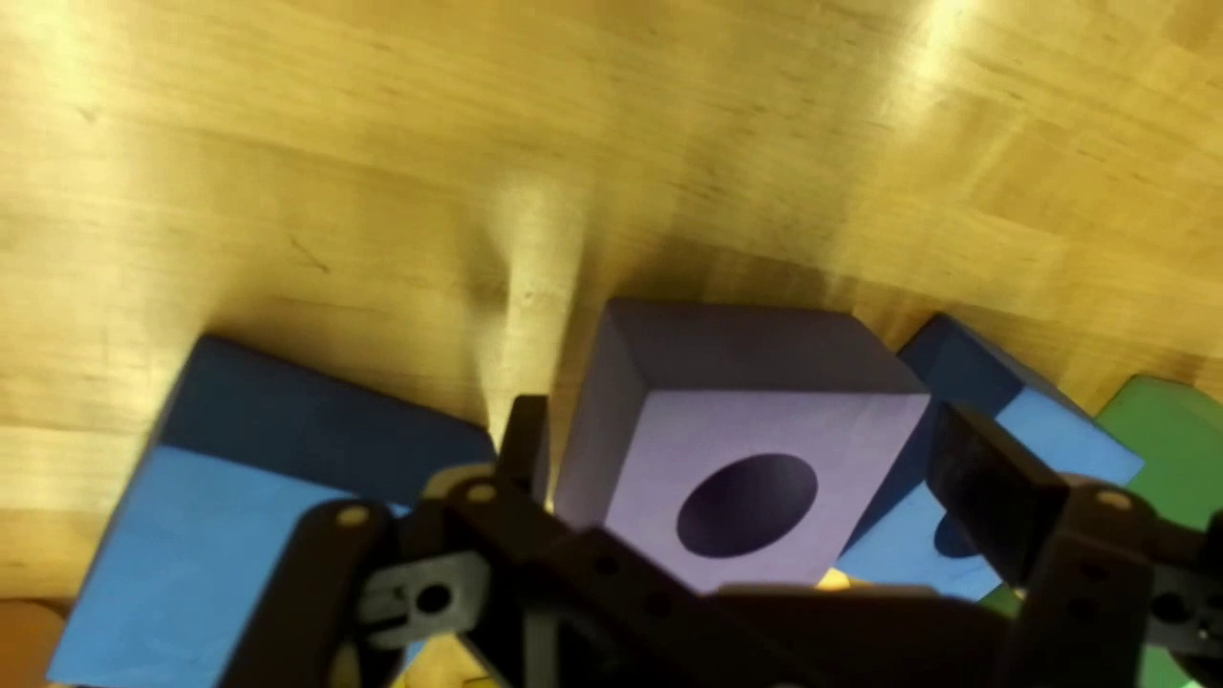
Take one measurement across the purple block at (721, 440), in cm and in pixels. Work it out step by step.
Actual span ≈ 8.1 cm
Edge pixels: (579, 403), (881, 482)
Span in the image = √((881 - 579)² + (482 - 403)²) = 312 px
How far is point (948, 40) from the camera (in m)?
0.163
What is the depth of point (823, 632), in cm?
8.6
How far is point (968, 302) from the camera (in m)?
0.212
